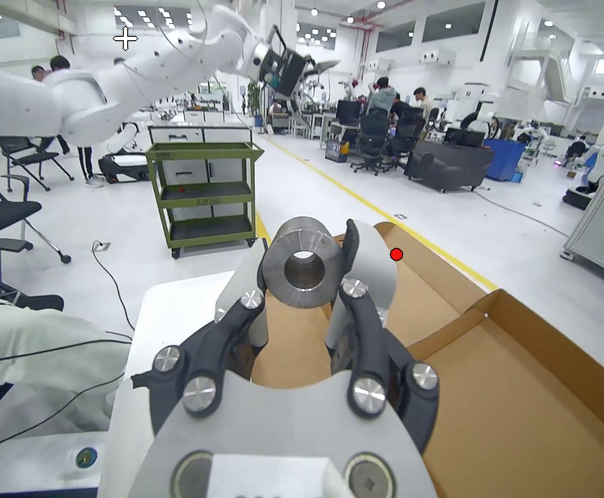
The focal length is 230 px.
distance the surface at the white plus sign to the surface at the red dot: 8.21 m
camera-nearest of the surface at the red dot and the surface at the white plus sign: the surface at the red dot
